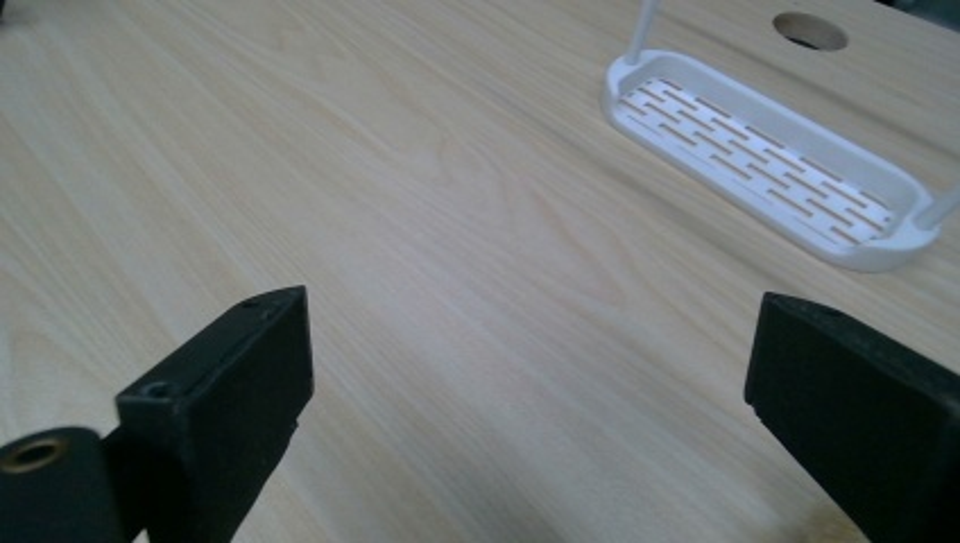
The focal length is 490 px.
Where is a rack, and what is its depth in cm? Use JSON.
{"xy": [770, 159], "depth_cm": 25.0}
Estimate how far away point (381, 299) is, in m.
0.19
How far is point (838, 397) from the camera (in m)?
0.07
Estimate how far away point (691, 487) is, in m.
0.16
